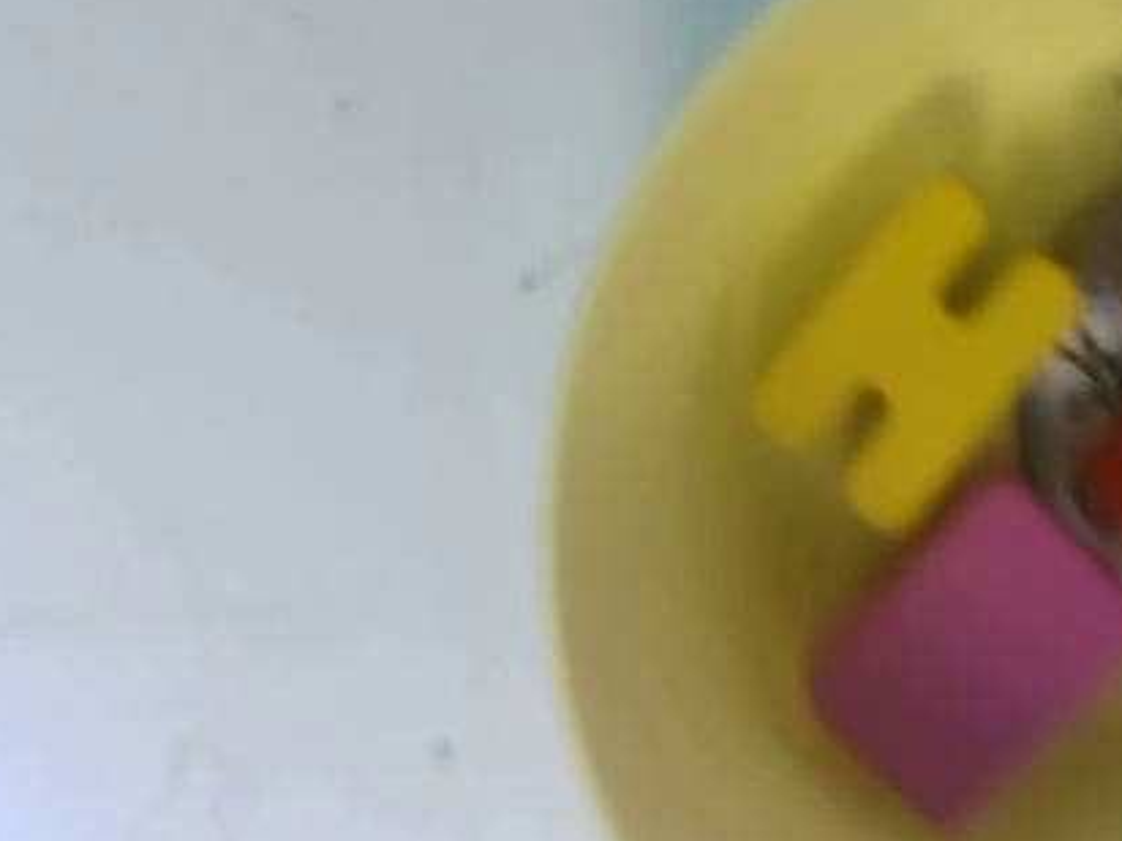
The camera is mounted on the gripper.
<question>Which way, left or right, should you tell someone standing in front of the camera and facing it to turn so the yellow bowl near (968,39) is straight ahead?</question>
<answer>Left.</answer>
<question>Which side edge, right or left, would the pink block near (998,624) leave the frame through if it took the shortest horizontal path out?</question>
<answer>Right.</answer>
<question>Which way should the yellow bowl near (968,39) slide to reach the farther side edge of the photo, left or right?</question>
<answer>Left.</answer>
